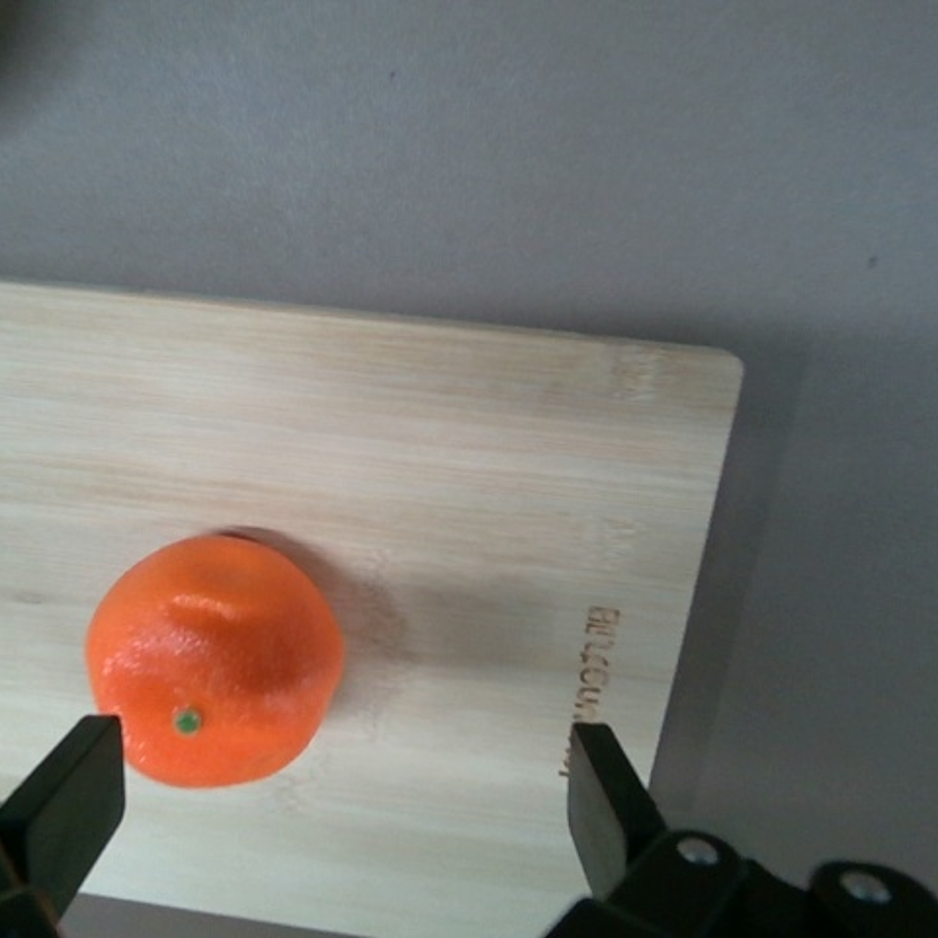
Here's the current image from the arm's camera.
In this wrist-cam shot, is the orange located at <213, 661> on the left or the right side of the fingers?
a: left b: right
a: left
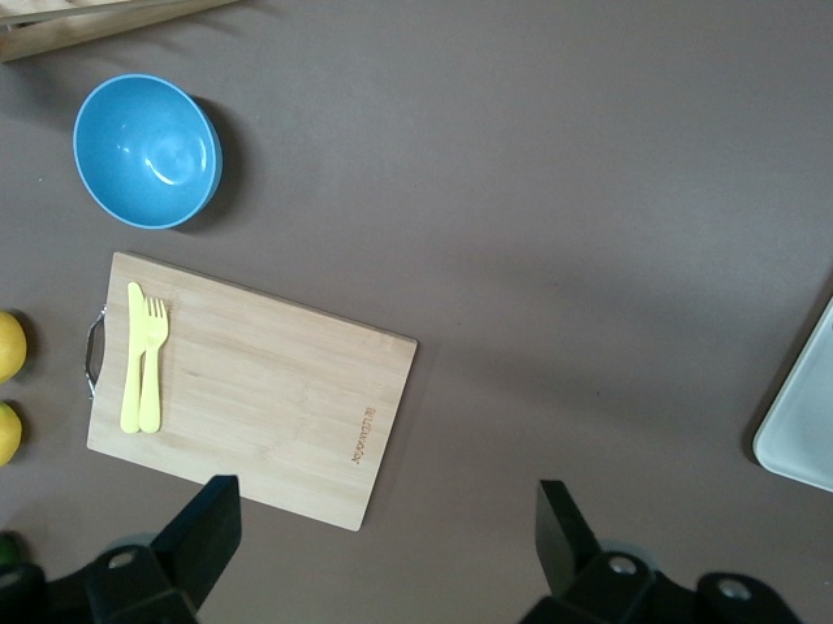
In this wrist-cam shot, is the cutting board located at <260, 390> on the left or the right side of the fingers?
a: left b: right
a: left
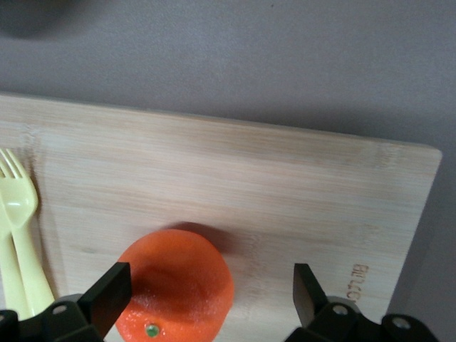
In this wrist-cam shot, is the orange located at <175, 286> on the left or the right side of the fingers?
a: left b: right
a: left
